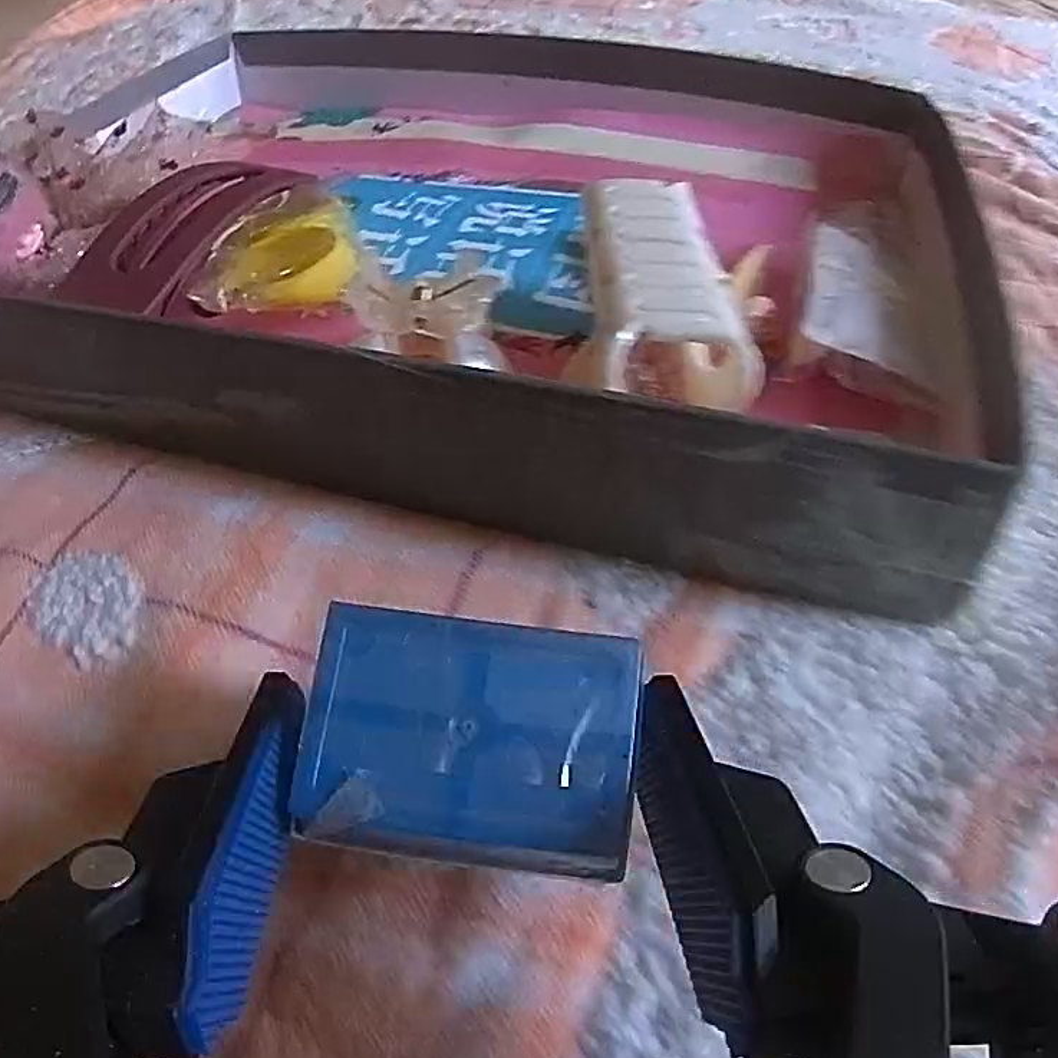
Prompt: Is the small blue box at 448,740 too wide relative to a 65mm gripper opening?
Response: Nope

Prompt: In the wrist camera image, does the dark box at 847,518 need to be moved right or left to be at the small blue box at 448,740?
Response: Left

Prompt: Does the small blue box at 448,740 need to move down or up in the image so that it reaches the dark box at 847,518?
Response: Up

